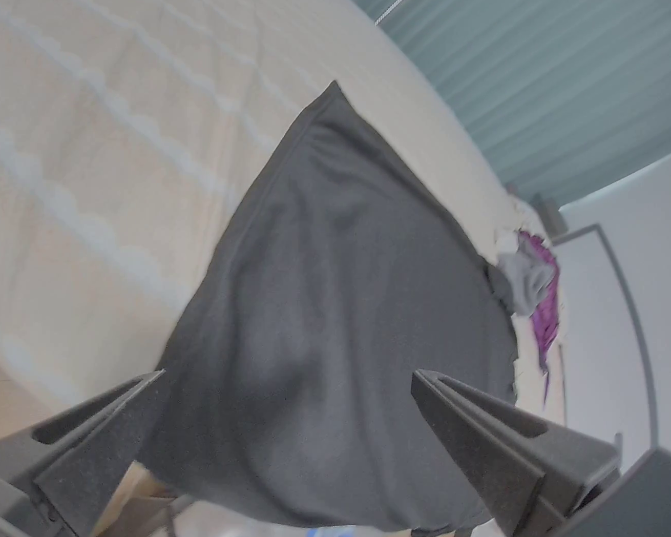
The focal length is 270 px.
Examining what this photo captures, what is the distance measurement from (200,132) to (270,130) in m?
0.070

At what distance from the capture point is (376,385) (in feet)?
0.677

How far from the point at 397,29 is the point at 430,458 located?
1.702m

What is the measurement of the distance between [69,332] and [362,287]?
0.203 m

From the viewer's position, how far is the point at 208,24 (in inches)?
7.90

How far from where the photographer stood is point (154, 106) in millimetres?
140

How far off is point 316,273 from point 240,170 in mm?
95

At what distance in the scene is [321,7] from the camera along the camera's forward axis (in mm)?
494

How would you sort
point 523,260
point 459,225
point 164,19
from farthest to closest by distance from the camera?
point 523,260 → point 459,225 → point 164,19

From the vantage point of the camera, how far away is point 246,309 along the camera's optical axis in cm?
15.0

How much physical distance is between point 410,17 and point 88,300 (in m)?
1.703

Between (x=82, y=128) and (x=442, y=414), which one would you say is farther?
(x=82, y=128)

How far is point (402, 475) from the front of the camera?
200mm

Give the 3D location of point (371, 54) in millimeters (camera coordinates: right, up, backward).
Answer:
(108, 529, -552)

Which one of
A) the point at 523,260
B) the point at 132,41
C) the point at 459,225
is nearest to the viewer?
the point at 132,41

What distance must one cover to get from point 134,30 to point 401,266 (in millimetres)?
346

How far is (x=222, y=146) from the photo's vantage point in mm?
173

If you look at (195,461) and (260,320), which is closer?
(195,461)

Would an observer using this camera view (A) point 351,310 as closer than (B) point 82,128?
No

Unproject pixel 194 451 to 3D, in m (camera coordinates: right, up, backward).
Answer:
(-0.066, -0.093, -0.106)

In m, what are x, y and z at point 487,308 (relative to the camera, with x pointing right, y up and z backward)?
(0.267, -0.071, -0.445)

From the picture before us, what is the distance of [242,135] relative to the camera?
190mm

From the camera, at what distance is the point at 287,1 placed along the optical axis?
370 mm
